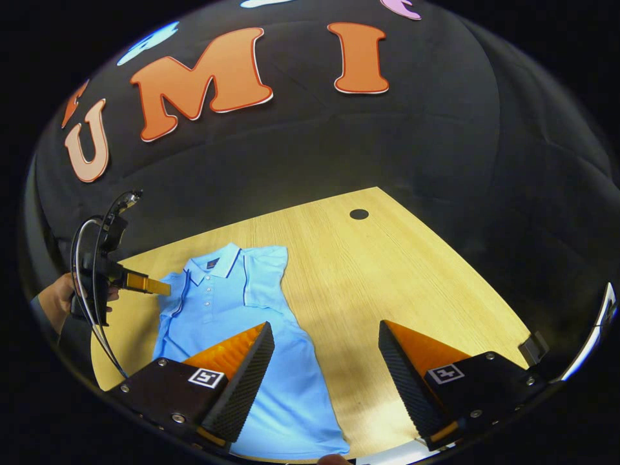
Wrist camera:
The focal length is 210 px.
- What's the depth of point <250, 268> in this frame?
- About 436 mm.
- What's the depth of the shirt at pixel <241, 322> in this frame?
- About 318 mm.
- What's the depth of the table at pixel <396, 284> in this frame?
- About 340 mm.
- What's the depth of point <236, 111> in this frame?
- About 364 mm.
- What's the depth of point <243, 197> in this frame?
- About 570 mm.
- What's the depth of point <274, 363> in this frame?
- About 245 mm.
